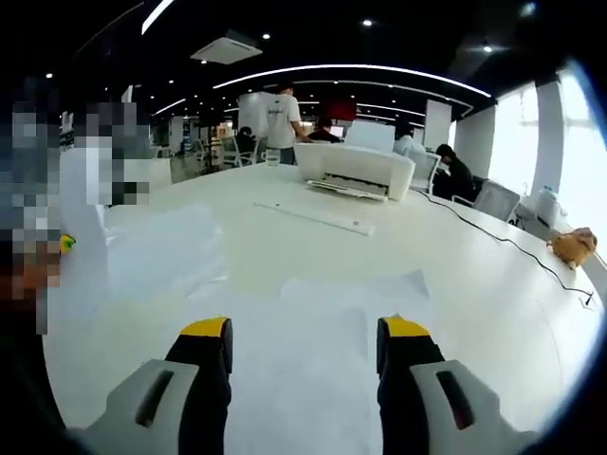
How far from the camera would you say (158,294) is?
19.2 cm

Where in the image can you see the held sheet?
(82, 237)

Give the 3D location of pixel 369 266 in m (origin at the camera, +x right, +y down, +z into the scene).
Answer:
(0.097, 0.054, 0.282)

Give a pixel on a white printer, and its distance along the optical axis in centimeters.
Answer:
(357,171), 64.9 centimeters

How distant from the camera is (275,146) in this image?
2.226 m

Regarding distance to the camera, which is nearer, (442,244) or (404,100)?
(442,244)

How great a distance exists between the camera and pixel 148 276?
216 mm

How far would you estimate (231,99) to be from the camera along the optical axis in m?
4.468

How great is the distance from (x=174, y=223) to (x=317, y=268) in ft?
1.049

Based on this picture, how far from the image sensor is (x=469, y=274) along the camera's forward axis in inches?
10.21

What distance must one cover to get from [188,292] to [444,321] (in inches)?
12.35

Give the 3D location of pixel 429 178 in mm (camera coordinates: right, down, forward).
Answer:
(1245, -518, 1661)

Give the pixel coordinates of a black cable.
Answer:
(503, 240)

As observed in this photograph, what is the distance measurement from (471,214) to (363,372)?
78.1cm

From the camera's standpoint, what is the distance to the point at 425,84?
3.051 metres

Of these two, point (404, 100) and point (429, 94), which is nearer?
point (429, 94)

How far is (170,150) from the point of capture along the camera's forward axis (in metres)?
4.265

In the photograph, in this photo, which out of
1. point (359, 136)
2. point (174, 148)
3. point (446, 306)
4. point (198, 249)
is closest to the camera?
point (446, 306)

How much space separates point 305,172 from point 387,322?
0.684 metres

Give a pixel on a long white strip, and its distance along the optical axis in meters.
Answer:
[313, 217], 0.430 meters

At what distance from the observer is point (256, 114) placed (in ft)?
16.273
